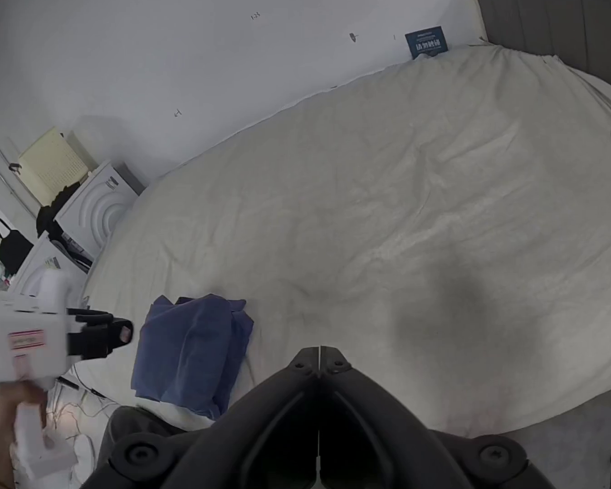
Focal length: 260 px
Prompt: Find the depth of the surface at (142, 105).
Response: I'd say 116 cm.

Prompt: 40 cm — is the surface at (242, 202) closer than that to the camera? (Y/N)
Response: N

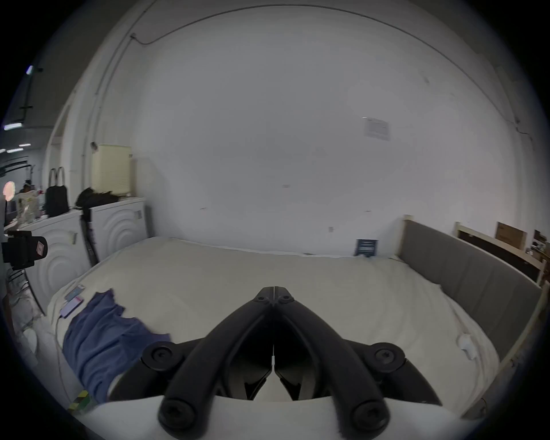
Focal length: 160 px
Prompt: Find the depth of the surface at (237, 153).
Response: I'd say 112 cm.

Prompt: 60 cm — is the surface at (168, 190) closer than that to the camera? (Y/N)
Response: N

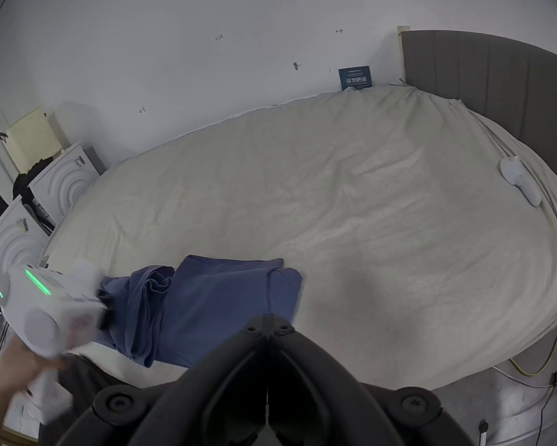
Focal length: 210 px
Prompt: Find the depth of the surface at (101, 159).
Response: I'd say 130 cm.

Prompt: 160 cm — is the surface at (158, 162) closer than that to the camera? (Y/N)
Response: Y

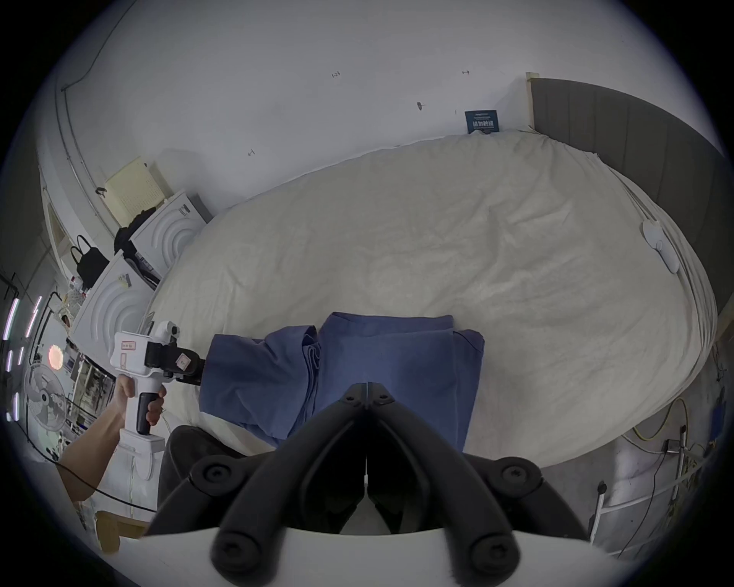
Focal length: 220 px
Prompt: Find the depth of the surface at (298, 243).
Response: I'd say 49 cm.

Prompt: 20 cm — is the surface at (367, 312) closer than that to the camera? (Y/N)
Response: N

